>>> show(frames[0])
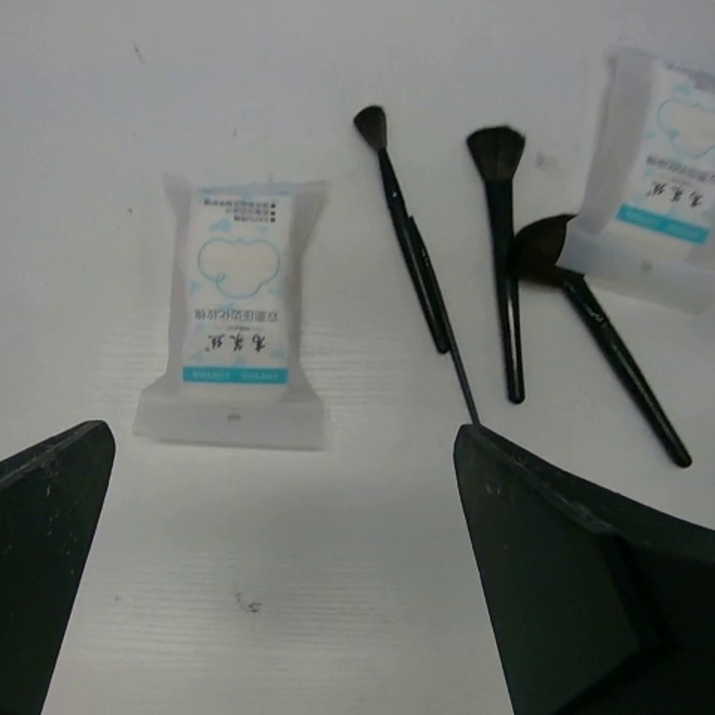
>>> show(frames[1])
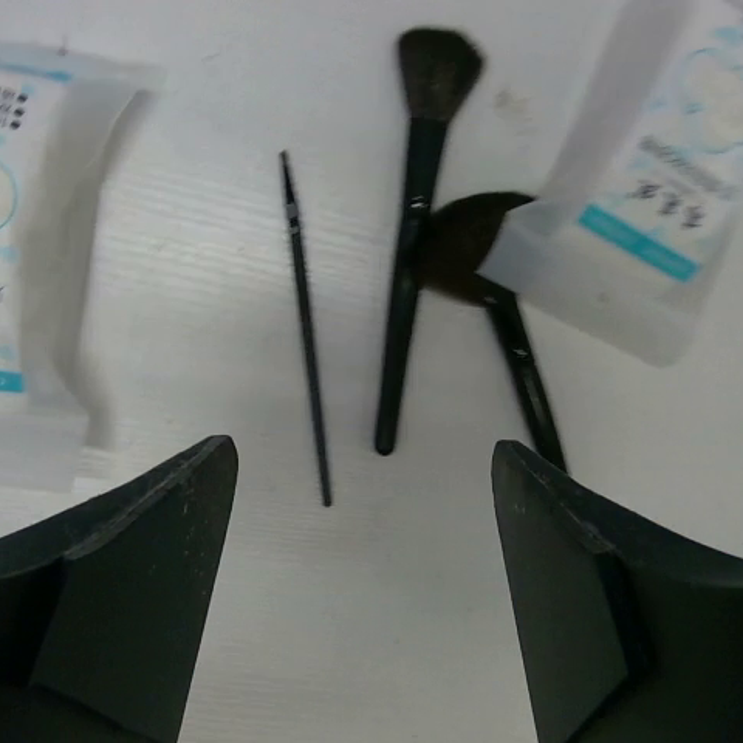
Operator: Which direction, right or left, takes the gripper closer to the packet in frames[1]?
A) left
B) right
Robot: A)
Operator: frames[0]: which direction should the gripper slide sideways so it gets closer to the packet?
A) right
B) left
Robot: B)
